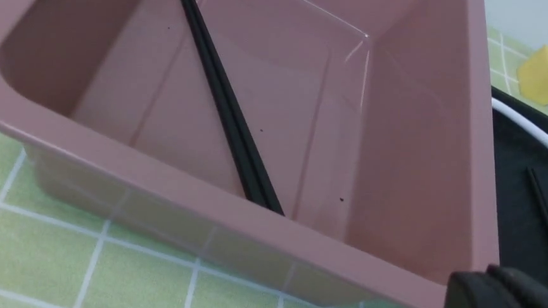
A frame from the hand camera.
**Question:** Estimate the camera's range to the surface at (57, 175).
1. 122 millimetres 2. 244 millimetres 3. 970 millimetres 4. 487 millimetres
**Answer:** 2.

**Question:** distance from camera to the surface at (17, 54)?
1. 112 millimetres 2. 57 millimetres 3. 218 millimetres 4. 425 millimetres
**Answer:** 3.

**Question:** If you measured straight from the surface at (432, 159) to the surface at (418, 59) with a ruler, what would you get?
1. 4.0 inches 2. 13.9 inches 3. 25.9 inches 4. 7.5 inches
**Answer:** 1.

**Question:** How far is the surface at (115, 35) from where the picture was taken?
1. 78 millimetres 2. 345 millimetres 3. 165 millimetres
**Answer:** 2.

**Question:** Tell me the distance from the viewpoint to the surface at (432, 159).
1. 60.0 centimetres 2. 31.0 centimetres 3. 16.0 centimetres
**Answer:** 2.

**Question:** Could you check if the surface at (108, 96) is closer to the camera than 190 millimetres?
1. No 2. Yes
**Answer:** 1.

